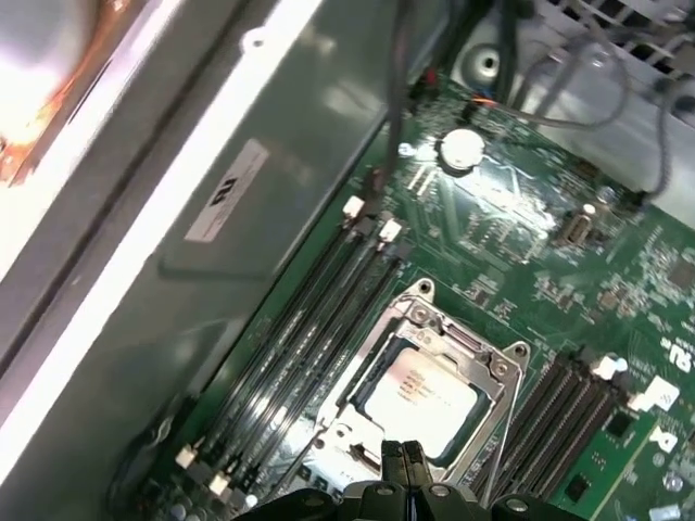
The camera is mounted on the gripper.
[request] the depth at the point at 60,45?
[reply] 220 mm
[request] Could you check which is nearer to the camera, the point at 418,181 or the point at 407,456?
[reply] The point at 407,456
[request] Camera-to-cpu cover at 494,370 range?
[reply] 203 mm
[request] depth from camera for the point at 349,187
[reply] 210 mm
